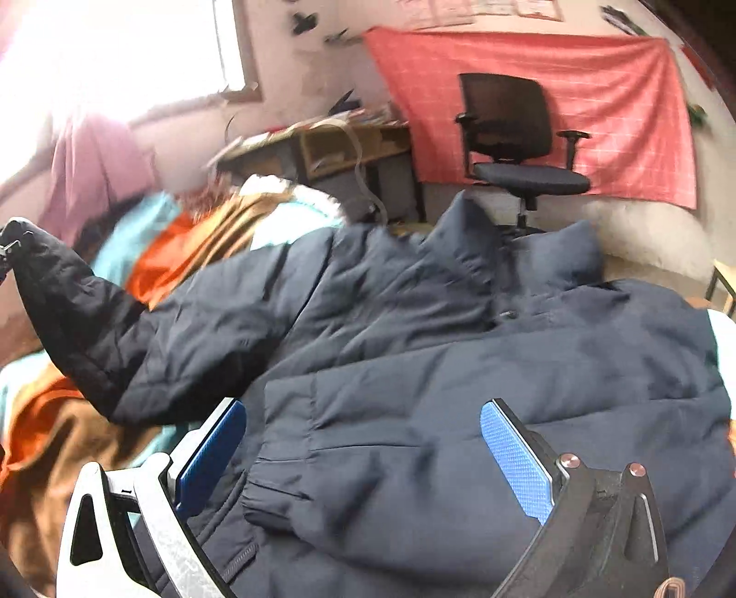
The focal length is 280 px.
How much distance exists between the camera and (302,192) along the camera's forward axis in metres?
0.578

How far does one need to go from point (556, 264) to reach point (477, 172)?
2.945 ft

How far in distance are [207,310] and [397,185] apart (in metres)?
1.653

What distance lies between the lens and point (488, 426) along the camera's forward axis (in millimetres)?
100

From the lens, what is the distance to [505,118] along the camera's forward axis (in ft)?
3.068

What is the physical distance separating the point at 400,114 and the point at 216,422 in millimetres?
1644

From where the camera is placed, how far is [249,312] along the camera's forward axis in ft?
0.767

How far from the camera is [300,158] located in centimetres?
65.1

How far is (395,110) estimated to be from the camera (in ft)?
4.014

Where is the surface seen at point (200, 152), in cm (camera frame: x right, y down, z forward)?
(-53.7, -55.1, 69.6)

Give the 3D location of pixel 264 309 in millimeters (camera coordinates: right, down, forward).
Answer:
(-87, -9, 238)

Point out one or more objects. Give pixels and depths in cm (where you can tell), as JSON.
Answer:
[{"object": "black office chair", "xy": [520, 152], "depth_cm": 103.6}, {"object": "wooden desk", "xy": [322, 147], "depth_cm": 71.6}, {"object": "dark navy padded jacket", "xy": [460, 350]}, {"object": "raised sleeve", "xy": [92, 322]}]

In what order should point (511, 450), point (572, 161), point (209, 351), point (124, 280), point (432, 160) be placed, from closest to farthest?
point (511, 450) < point (209, 351) < point (124, 280) < point (572, 161) < point (432, 160)

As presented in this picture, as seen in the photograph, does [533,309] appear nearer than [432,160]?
Yes

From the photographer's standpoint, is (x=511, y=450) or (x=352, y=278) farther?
(x=352, y=278)

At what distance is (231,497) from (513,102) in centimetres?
157.1

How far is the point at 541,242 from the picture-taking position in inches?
11.39

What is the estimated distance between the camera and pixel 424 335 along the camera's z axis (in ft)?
0.743
